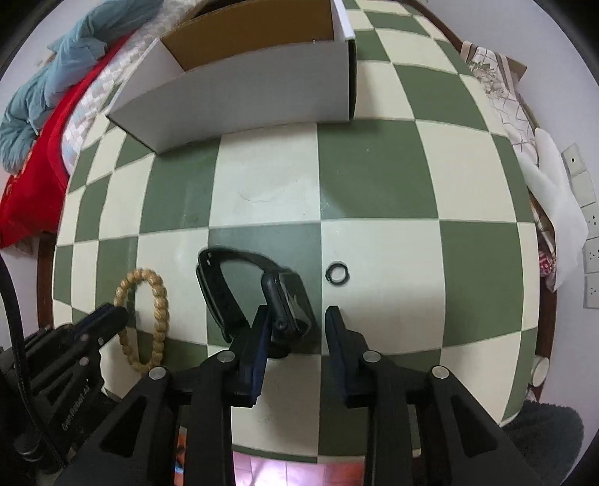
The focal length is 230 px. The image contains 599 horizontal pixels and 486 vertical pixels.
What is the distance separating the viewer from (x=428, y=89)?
0.138 metres

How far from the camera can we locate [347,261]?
132 millimetres

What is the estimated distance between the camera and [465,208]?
0.122m

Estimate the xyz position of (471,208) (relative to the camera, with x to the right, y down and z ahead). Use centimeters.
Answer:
(11.8, -3.1, 12.1)

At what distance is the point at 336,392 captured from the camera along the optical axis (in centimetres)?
12.1

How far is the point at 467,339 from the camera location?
0.364ft

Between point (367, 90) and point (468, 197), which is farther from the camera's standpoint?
point (367, 90)

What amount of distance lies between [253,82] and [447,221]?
14.7cm

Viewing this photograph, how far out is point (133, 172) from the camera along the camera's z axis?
0.177 meters

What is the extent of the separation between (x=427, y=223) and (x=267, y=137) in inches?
4.94

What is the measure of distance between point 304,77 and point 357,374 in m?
0.149

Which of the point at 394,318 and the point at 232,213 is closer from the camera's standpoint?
the point at 394,318

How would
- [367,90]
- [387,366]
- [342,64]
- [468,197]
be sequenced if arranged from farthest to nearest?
[367,90]
[468,197]
[342,64]
[387,366]

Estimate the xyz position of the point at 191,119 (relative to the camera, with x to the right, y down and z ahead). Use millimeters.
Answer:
(-78, -100, 135)

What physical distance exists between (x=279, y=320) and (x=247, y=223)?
0.071 m

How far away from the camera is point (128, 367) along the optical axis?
14.9 cm

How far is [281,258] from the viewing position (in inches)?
5.46

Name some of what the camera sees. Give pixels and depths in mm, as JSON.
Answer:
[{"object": "black smartwatch", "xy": [288, 299], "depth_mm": 101}]
